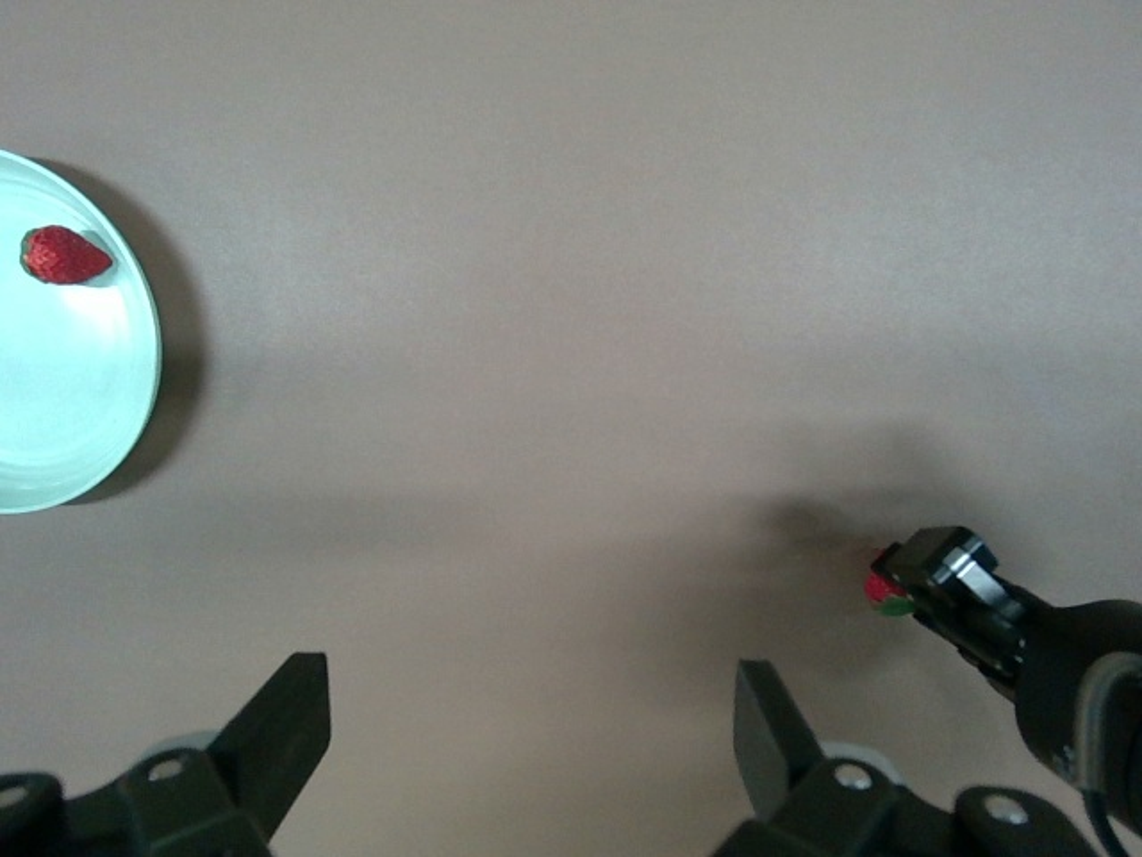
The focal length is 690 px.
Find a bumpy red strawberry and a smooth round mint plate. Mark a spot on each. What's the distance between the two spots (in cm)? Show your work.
Bumpy red strawberry: pixel (61, 257), depth ≈ 35.9 cm
Smooth round mint plate: pixel (81, 352), depth ≈ 39.0 cm
Difference in the image plane ≈ 4.7 cm
Depth difference = 39.0 - 35.9 = 3.1 cm
Total distance = √(difference in the image plane² + depth difference²) = √(4.7² + 3.1²) = 5.6 cm
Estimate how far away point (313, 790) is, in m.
0.440
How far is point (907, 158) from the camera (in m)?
0.365
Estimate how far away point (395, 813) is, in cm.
44.2
